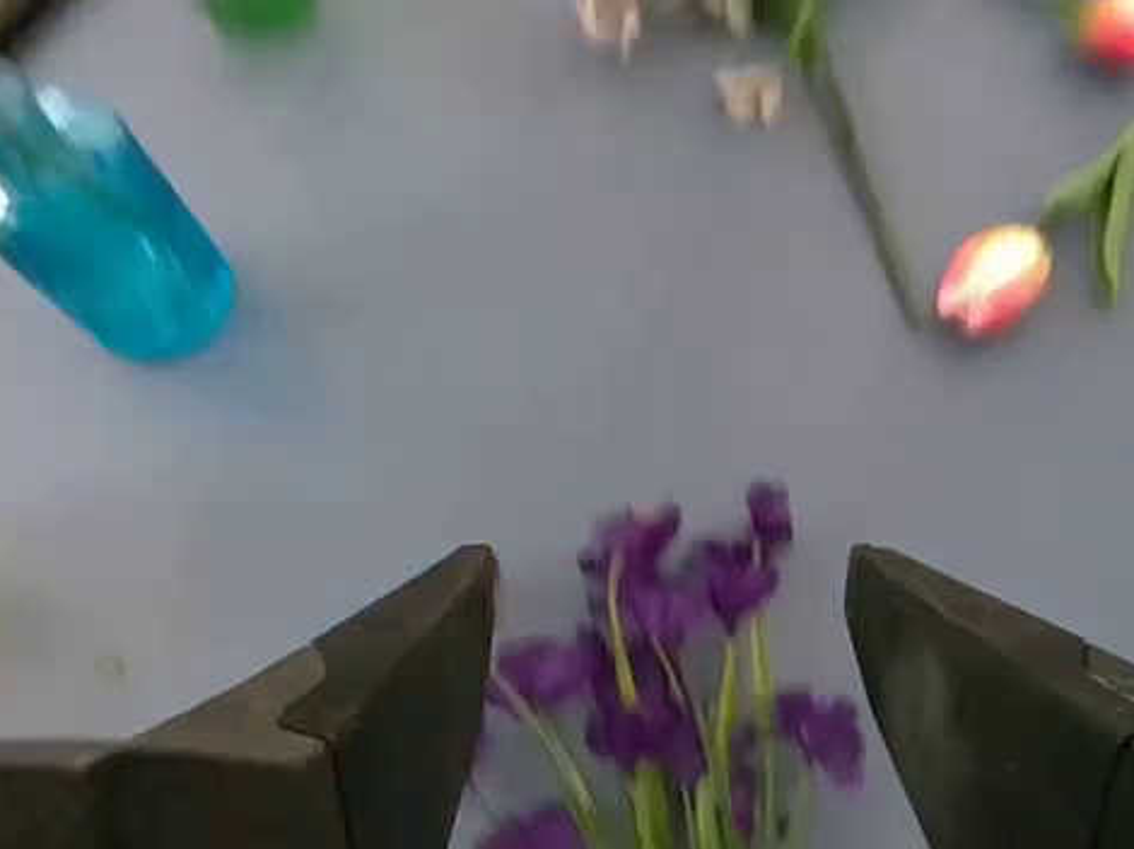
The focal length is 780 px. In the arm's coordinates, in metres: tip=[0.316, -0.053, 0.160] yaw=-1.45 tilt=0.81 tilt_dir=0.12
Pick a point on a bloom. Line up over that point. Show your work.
Bloom: at (667, 700)
Where the gripper would land: (637, 712)
Error right in the picture ≈ 0.010 m
Error up in the picture ≈ 0.004 m
Picture right, in the arm's axes = (cos(yaw), sin(yaw)) = (cos(-1.45), sin(-1.45)) = (0.121, -0.993)
Picture up, in the arm's axes = (-sin(yaw), cos(yaw)) = (0.993, 0.121)
Move = error right · picture right + error up · picture up = 0.010 · (0.121, -0.993) + 0.004 · (0.993, 0.121) = (0.005, -0.009) m
Target = tip + move = (0.316, -0.053) + (0.005, -0.009) = (0.321, -0.062) m
Length of the move = √(0.005² + (-0.009)²) = 0.010 m
Lined up already (within 0.02 m)? 0.010 < 0.02, so yes
